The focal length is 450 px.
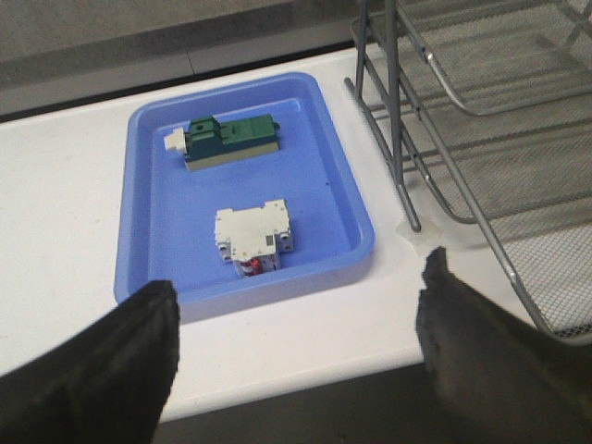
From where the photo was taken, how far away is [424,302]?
0.374 feet

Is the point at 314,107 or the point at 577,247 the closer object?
the point at 577,247

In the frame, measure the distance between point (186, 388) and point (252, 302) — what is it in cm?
9.4

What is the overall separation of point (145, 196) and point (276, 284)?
0.713ft

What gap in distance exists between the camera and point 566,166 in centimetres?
48.8

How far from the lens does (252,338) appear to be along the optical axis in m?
0.424

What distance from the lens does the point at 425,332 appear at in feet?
0.368

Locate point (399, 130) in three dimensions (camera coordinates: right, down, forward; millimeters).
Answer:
(104, -72, 464)

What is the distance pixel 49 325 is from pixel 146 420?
44.2 cm

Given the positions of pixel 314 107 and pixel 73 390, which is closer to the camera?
pixel 73 390

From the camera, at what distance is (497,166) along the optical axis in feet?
1.648

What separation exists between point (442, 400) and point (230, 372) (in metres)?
0.334

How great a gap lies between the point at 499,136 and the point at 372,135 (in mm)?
148

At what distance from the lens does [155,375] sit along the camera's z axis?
3.78 inches

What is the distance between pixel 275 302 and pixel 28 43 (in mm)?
520

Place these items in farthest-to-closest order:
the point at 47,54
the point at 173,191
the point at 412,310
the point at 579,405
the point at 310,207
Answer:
the point at 47,54
the point at 173,191
the point at 310,207
the point at 412,310
the point at 579,405

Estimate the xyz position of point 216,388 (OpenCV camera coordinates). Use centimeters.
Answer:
(-7.0, 16.4, 39.8)

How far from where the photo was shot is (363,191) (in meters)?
0.525

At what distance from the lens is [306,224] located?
49.9cm

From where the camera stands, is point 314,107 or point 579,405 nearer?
point 579,405

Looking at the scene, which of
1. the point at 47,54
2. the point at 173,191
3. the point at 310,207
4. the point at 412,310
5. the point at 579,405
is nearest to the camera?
the point at 579,405

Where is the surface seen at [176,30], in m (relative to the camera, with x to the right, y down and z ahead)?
(-0.167, -0.237, 0.634)

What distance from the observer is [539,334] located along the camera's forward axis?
0.263 feet
